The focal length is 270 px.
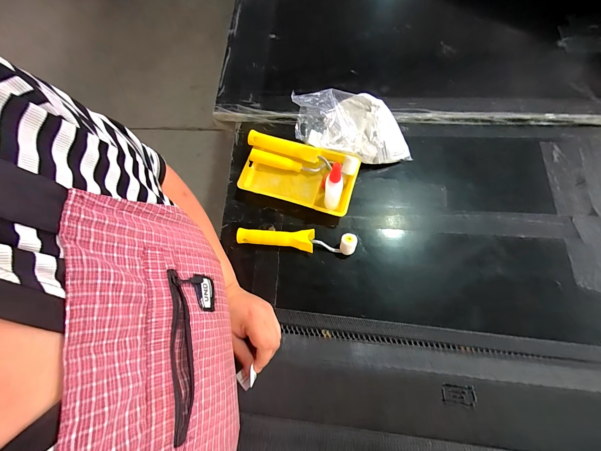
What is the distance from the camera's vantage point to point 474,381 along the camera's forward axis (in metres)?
0.377

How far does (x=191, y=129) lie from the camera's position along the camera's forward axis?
1.621 m

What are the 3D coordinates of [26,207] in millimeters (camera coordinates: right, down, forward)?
(-171, -11, 168)

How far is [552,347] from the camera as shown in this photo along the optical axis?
1.311 ft

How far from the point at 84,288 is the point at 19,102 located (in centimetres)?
13.2

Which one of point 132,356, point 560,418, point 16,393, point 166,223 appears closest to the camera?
point 16,393

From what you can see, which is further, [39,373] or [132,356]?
[132,356]

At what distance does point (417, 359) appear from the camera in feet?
1.294

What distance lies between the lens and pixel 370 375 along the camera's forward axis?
38.5 centimetres

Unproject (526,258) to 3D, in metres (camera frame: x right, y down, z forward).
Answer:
(0.380, 0.056, 0.454)

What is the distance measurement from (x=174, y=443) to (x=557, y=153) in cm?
71.5

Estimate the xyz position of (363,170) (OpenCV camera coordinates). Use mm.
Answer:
(119, -105, 510)

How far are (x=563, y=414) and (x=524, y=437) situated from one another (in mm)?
62

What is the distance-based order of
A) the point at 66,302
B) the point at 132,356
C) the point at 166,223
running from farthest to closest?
the point at 166,223, the point at 132,356, the point at 66,302

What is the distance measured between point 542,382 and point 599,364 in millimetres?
96

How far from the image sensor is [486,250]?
1.517 ft

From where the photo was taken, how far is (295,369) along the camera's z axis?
0.390m

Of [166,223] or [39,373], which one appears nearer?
[39,373]

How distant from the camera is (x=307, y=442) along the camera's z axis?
1.178 ft

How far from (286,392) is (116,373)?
0.259 meters

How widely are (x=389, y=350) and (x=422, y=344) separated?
0.171 feet

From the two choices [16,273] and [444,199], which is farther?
[444,199]

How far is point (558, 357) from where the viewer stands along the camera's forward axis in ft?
1.283
